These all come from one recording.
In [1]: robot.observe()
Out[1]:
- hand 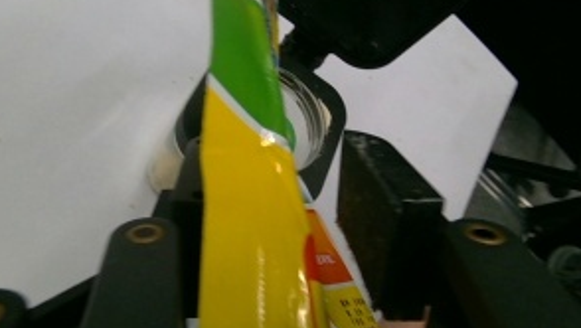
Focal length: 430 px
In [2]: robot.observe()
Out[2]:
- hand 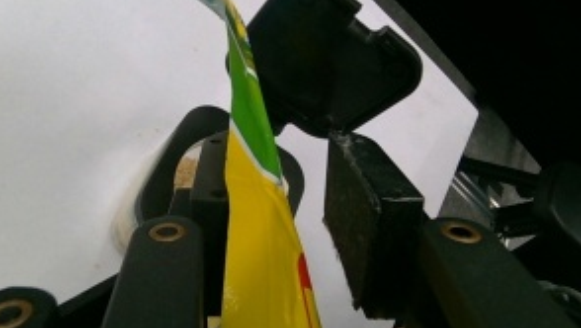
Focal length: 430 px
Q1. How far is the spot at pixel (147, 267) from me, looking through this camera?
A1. 0.063 meters

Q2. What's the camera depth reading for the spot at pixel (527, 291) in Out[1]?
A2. 0.065 meters

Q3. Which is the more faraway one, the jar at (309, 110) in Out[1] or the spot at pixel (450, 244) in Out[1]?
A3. the jar at (309, 110) in Out[1]

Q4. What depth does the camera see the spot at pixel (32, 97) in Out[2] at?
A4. 0.243 meters

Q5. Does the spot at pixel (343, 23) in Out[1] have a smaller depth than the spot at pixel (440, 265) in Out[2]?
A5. no

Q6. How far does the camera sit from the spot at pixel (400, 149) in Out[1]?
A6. 0.355 meters

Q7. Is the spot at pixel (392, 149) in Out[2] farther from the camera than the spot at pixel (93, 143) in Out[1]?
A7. yes

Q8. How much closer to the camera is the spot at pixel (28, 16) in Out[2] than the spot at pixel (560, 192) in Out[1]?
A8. 1.278 meters

